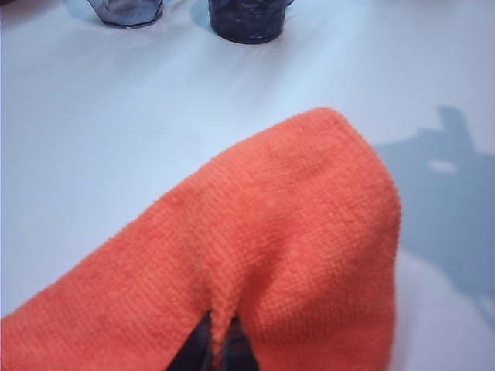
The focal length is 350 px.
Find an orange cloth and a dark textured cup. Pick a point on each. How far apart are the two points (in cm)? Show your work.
Orange cloth: pixel (277, 236), depth ≈ 12.0 cm
Dark textured cup: pixel (241, 21), depth ≈ 31.3 cm
Offset in the image plane ≈ 16.5 cm
Depth offset = 31.3 − 12.0 = 19.3 cm
Distance = √(offset in the image plane² + depth offset²) = √(16.5² + 19.3²) = 25.4 cm
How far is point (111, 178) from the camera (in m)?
0.219
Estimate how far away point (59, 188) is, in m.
0.212
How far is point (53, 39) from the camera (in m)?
0.307
